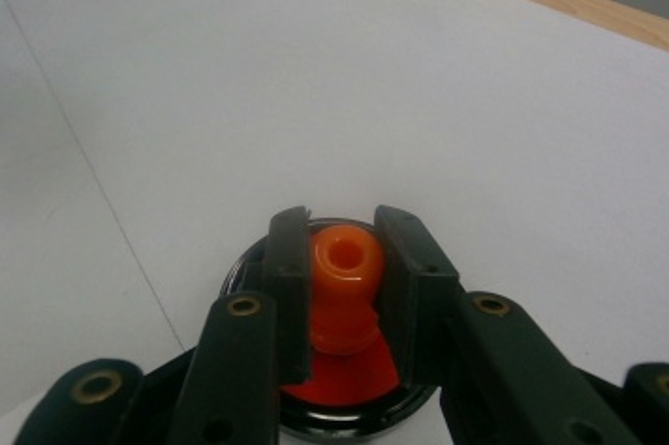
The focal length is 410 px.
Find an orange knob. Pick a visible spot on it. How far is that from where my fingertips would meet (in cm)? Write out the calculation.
Where the fingertips would meet: at (337, 243), depth ≈ 11.2 cm
Orange knob: at (346, 248), depth ≈ 9.6 cm
Ahead = object depth - fingertip depth = 9.6 - 11.2 = -1.6 cm
Right of the fingertips ≈ 0.1 cm
Down from the fingertips ≈ 0.0 cm
Distance = sqrt(ahead^2 + right^2 + down^2) = sqrt((-1.6)^2 + 0.1^2 + 0.0^2) = 1.6 cm
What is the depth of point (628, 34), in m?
0.28
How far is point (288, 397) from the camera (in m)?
0.10
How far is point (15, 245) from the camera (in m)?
0.15
